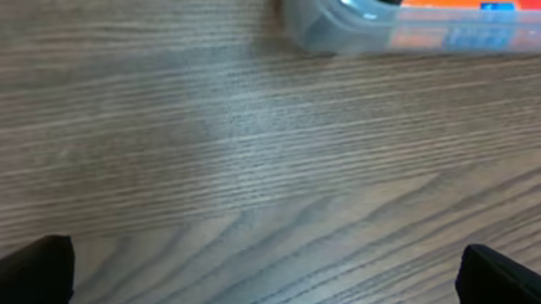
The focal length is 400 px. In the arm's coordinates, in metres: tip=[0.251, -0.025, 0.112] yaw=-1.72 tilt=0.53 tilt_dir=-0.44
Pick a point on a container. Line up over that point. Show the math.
Container: at (341, 21)
Where the gripper would land: (224, 191)
Error right in the picture ≈ 0.033 m
Error up in the picture ≈ 0.069 m
Picture right, in the arm's axes = (cos(yaw), sin(yaw)) = (cos(-1.72), sin(-1.72)) = (-0.149, -0.989)
Picture up, in the arm's axes = (-sin(yaw), cos(yaw)) = (0.989, -0.149)
Move = error right * picture right + error up * picture up = 0.033 * (-0.149, -0.989) + 0.069 * (0.989, -0.149) = (0.063, -0.043) m
New position = tip + move = (0.251, -0.025) + (0.063, -0.043) = (0.314, -0.068) m
Distance to move = sqrt(0.063^2 + (-0.043)^2) = 0.076 m
Lined up already (within 0.02 m)? 0.076 >= 0.02, so no
